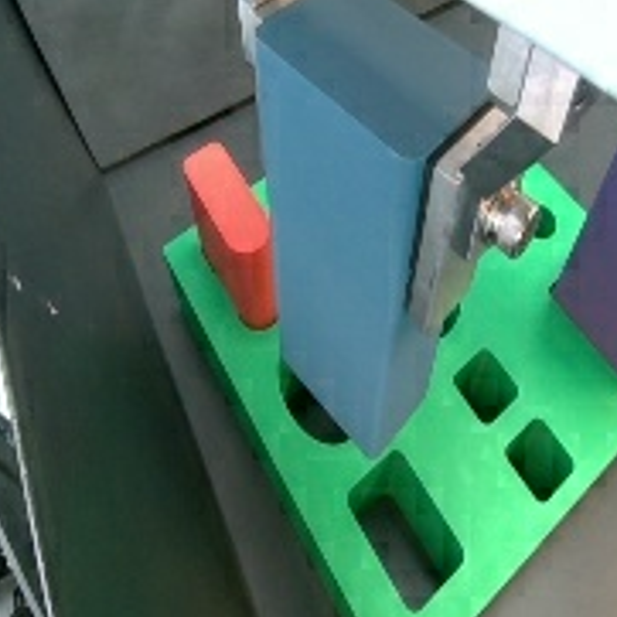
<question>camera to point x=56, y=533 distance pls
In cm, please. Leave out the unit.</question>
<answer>17.2</answer>
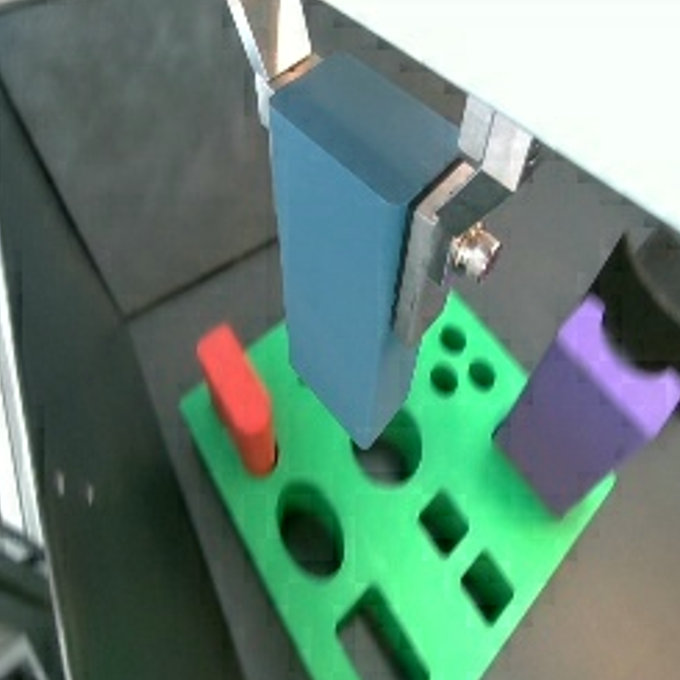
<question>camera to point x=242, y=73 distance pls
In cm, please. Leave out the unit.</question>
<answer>42.6</answer>
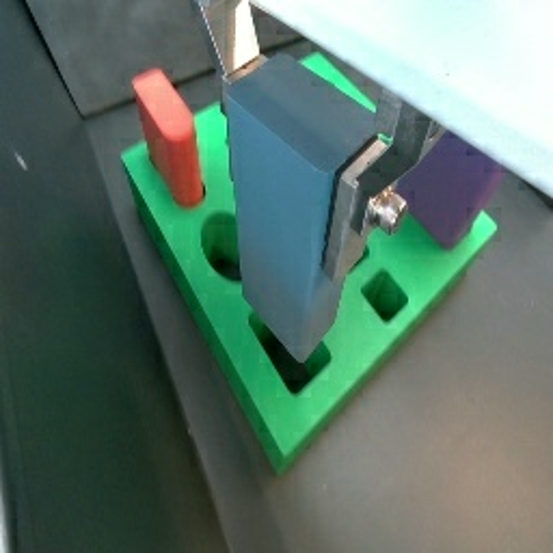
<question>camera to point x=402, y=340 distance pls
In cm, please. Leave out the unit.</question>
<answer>27.2</answer>
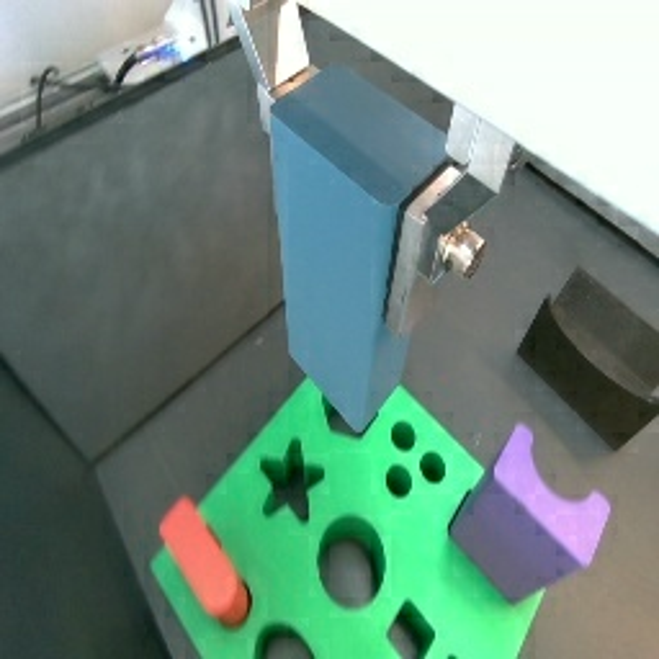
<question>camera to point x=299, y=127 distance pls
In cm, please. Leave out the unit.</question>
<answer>12.6</answer>
